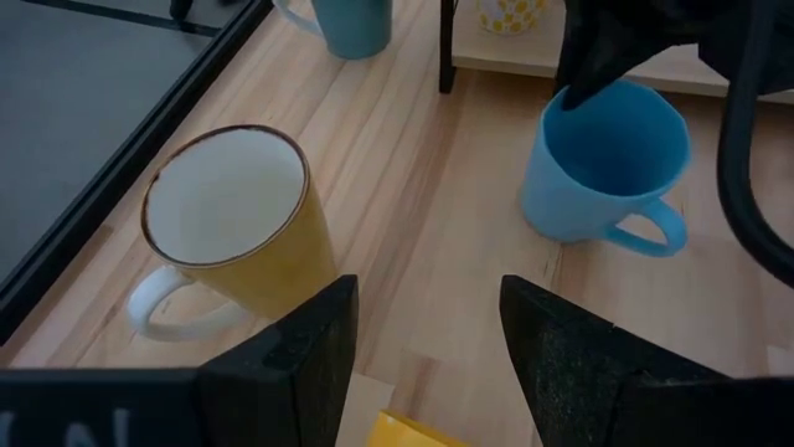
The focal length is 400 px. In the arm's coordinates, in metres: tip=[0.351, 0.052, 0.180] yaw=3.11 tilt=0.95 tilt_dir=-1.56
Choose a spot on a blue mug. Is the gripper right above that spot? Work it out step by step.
Blue mug: pixel (615, 162)
Spot straight below the gripper: (432, 418)
Offset right in the image ~ 0.143 m
Offset up in the image ~ 0.163 m
Image right, in the arm's axes = (cos(yaw), sin(yaw)) = (cos(3.11), sin(3.11)) = (-1.000, 0.032)
Image up, in the arm's axes = (-sin(yaw), cos(yaw)) = (-0.032, -1.000)
Move = offset right * image right + offset up * image up = 0.143 * (-1.000, 0.032) + 0.163 * (-0.032, -1.000) = (-0.148, -0.158) m
Goal = tip + move = (0.351, 0.052) + (-0.148, -0.158) = (0.203, -0.106) m
Length of the move = sqrt((-0.148)**2 + (-0.158)**2) = 0.216 m
Lined up (within 0.02 m)? 0.216 >= 0.02, so no
